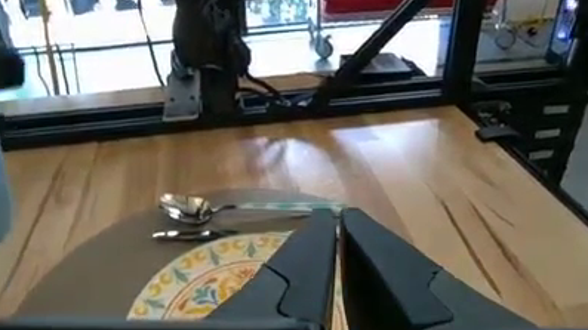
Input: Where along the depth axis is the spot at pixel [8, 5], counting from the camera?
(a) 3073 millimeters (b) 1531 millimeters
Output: a
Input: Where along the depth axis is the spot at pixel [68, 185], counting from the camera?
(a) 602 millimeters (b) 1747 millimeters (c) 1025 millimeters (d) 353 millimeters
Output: a
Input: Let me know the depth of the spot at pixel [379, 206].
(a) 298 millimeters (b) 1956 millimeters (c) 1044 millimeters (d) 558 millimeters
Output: d
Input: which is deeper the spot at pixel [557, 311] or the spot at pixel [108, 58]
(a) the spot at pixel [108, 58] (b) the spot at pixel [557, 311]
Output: a
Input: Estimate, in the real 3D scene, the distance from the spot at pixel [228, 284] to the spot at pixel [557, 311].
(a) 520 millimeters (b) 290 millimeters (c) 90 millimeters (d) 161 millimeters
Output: b
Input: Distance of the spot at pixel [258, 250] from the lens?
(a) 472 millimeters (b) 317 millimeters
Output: a
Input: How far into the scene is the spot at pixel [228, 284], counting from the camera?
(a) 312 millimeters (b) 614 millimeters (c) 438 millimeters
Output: c
